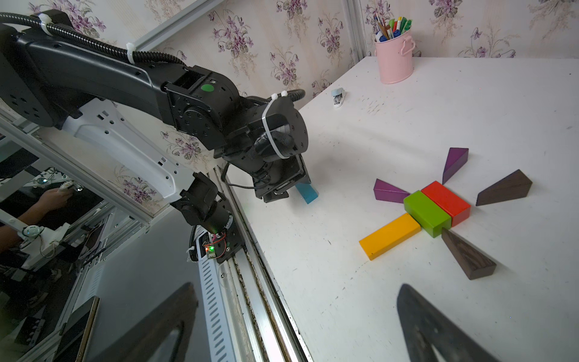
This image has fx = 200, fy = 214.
Seen from the camera, the red block located at (x=455, y=206) lies at a depth of 12 inches.
The camera is separated from the green block located at (x=429, y=215) by 12 inches.
The estimate for the length of the yellow block located at (x=403, y=228) is 4 inches.
The pen cup has a depth from the camera of 22 inches.
